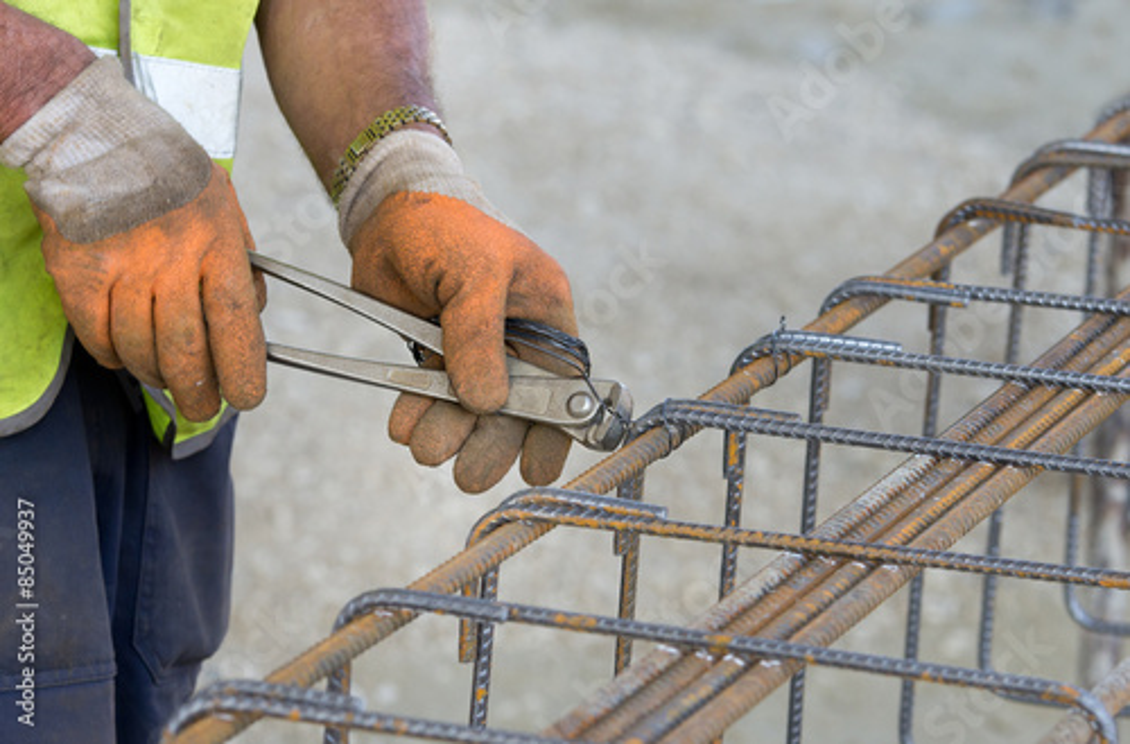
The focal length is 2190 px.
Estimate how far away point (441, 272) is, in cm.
105.8
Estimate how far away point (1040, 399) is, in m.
0.957
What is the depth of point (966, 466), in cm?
91.3
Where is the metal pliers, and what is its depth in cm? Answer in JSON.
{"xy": [529, 381], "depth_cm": 105.3}
